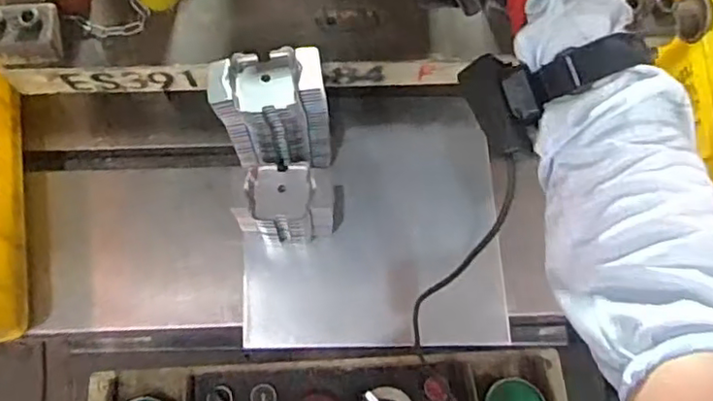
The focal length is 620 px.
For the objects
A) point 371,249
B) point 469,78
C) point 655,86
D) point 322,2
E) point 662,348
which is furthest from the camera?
point 371,249

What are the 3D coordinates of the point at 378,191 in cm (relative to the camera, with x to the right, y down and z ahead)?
(2.2, -0.9, 65.2)

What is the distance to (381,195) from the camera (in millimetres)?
652

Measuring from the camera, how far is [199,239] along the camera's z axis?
634 mm

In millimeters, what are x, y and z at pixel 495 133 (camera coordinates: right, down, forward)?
(92, -45, 415)

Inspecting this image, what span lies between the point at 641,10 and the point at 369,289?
0.36m

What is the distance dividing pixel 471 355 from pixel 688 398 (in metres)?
0.47

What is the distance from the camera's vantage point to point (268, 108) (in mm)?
485

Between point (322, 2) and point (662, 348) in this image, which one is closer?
point (662, 348)

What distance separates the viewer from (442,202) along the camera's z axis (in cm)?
65.6

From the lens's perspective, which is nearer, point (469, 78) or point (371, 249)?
point (469, 78)

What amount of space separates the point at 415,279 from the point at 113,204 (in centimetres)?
32.1

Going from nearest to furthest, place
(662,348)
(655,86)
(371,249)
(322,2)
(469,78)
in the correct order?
(662,348), (655,86), (469,78), (322,2), (371,249)

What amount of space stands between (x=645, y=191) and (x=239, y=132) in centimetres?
33.5

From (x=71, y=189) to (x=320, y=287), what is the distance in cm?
27.7

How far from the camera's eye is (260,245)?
63.1 cm

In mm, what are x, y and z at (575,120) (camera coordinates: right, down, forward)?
(129, -47, 371)

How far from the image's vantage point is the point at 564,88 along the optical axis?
39.1 cm

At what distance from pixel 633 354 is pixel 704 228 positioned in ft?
0.26

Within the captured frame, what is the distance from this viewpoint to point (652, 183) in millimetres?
350

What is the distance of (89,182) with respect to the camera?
24.48 inches

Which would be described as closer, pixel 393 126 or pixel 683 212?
pixel 683 212

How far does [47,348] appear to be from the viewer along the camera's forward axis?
5.107 ft
